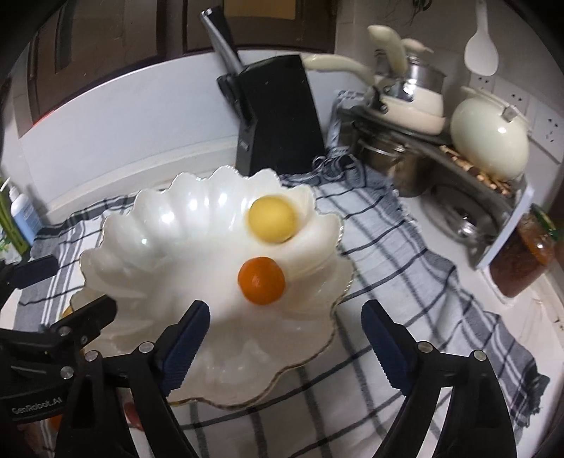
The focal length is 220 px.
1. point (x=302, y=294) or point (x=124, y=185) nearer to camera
point (x=302, y=294)
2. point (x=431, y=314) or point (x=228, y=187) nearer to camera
point (x=431, y=314)
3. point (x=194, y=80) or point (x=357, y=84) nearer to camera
point (x=194, y=80)
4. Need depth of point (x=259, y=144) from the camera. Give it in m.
0.325 metres
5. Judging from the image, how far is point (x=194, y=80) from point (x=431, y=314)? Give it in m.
0.522 metres
